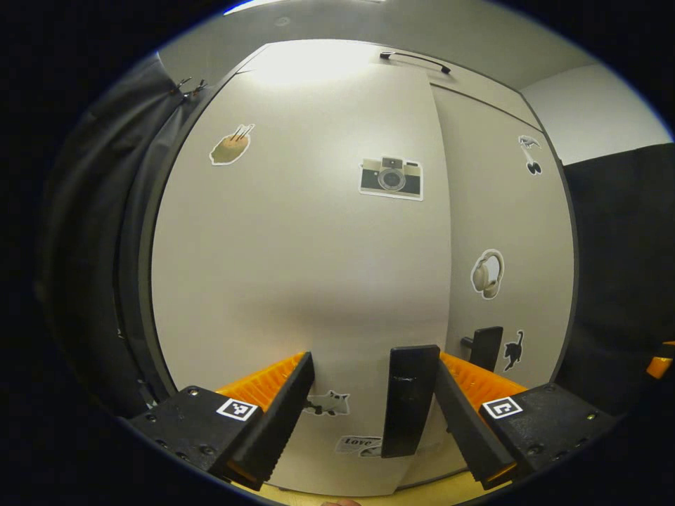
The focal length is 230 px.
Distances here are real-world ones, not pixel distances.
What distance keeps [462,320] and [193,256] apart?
237mm

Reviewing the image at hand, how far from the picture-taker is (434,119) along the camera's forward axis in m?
0.167

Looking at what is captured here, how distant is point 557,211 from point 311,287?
1.068ft

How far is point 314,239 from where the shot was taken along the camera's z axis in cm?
15.2

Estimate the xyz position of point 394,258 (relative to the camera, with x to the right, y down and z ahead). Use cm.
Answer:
(3.9, 0.5, 15.0)

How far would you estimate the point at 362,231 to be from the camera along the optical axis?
0.152 meters

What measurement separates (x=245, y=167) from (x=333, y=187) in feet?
0.254

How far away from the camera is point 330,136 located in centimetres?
16.3

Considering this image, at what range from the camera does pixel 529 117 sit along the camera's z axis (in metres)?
0.210

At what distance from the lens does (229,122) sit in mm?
168

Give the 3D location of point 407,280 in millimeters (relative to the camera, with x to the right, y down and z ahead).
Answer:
(48, 22, 148)

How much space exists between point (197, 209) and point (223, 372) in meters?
0.148

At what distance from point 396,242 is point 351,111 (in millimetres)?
143

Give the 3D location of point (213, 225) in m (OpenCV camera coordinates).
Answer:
(-0.097, -0.024, 0.154)

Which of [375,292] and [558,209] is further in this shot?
[558,209]

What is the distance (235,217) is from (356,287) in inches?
4.19

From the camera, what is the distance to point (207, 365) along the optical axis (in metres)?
0.141

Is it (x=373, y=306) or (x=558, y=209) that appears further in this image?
(x=558, y=209)

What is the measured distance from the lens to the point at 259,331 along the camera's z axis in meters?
0.145

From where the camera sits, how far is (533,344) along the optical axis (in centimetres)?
16.7
